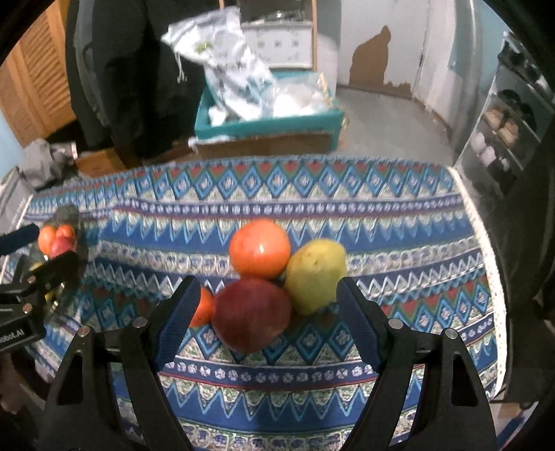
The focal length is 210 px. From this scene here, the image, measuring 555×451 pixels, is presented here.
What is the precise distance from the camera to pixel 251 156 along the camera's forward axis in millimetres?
510

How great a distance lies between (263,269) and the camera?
0.669 feet

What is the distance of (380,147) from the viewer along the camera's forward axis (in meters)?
0.913

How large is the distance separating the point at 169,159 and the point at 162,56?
1.291 feet

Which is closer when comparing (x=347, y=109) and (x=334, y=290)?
(x=334, y=290)

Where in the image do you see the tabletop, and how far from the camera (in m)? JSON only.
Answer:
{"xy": [433, 249], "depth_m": 0.231}

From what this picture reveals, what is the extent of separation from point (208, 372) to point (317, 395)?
0.379ft

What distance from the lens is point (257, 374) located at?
18.0 cm

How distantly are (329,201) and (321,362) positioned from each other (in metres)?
0.203

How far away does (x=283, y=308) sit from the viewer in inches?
6.84

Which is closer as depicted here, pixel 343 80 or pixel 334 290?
pixel 334 290

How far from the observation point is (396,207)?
0.271m

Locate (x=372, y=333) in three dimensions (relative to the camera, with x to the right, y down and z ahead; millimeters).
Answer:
(39, 42, 67)

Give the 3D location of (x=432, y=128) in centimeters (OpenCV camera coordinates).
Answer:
(111.2, -65.1, 102.5)

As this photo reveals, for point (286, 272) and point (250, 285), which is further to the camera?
point (286, 272)

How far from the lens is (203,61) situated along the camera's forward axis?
37.3 cm

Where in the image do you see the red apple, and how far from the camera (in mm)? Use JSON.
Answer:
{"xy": [251, 314], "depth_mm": 161}

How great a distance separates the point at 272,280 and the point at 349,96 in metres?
1.484

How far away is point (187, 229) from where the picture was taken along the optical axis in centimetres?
27.6
